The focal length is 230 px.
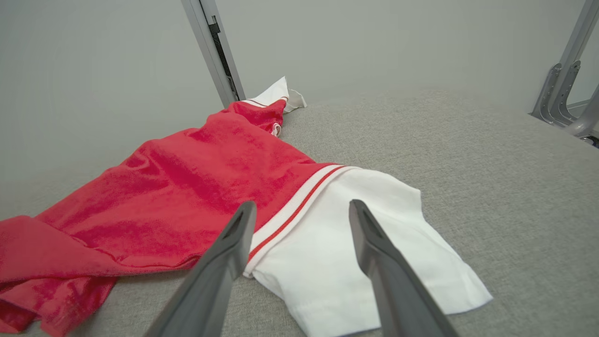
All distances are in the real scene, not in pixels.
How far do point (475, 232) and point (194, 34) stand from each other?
61.1cm

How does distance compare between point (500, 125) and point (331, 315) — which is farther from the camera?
point (500, 125)

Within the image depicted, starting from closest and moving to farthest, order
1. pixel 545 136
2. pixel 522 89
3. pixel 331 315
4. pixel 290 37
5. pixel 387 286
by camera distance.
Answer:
pixel 387 286 < pixel 331 315 < pixel 545 136 < pixel 290 37 < pixel 522 89

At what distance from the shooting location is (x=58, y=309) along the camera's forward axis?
0.442 ft

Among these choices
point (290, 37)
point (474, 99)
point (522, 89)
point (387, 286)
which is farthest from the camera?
point (522, 89)

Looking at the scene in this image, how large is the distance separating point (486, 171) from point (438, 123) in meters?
0.093

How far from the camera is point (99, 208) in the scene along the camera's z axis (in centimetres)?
18.8

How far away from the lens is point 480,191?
0.588ft

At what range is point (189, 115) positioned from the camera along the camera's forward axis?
618 mm

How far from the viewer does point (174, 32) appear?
50.7 centimetres

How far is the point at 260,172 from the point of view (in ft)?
0.635

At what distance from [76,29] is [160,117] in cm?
24.2

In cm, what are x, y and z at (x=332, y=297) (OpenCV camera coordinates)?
(1.8, 6.7, 12.0)

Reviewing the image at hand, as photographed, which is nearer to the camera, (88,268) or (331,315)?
(331,315)

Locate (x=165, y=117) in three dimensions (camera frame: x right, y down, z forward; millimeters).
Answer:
(-354, -133, 613)

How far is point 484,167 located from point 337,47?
47.6cm

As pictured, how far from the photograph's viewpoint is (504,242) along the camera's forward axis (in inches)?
5.71

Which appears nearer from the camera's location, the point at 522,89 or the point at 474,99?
the point at 474,99

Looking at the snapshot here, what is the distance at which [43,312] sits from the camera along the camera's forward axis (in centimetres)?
12.9

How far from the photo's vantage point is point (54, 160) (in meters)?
0.638

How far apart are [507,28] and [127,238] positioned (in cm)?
87.9

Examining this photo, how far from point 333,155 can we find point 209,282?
19.1 centimetres

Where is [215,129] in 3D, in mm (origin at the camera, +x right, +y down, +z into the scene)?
(-86, -39, 243)
